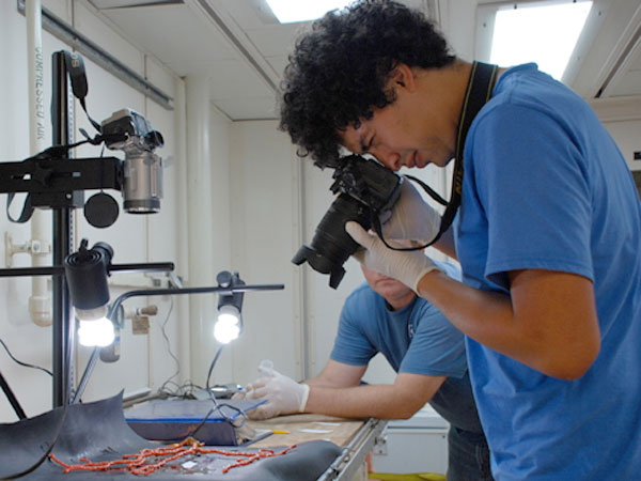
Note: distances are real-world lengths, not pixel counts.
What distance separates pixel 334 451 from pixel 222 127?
290 centimetres

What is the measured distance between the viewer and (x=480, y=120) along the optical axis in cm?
76

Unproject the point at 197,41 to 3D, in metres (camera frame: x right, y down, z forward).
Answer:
(-0.56, -0.91, 2.81)

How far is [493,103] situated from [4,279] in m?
1.67

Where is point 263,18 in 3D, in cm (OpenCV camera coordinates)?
(-24, -94, 261)

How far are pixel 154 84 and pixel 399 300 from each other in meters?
1.69

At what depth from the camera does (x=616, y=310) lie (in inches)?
30.2

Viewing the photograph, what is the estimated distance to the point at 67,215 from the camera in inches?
48.4

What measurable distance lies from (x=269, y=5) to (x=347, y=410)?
1.62m

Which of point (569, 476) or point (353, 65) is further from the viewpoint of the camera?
point (353, 65)

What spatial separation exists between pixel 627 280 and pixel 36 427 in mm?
1013

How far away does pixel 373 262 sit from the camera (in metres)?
1.12

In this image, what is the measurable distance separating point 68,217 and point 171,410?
0.66 m

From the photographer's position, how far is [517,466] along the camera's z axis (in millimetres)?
826

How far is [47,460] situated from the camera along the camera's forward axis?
3.72 ft

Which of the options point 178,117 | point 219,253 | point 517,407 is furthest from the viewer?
point 219,253

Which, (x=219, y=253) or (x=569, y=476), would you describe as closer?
(x=569, y=476)

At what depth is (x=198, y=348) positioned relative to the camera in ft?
10.4

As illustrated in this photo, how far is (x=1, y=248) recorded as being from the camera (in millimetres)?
1863

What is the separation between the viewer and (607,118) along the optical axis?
3895 millimetres

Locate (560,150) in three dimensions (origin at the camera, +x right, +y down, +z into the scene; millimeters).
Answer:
(270, -102, 692)

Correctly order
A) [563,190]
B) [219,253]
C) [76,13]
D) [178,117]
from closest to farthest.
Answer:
1. [563,190]
2. [76,13]
3. [178,117]
4. [219,253]

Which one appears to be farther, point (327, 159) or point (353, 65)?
point (327, 159)
